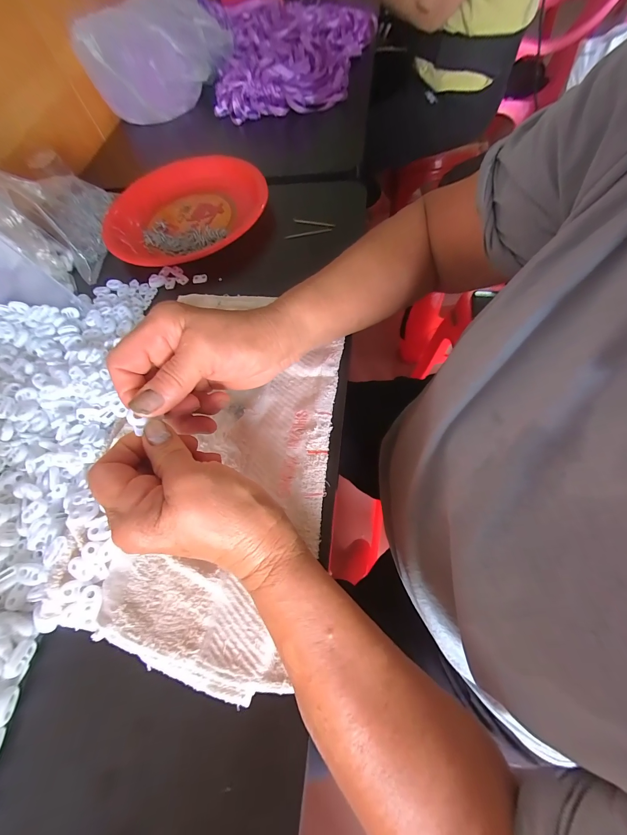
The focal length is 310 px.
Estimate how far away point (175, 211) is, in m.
0.42
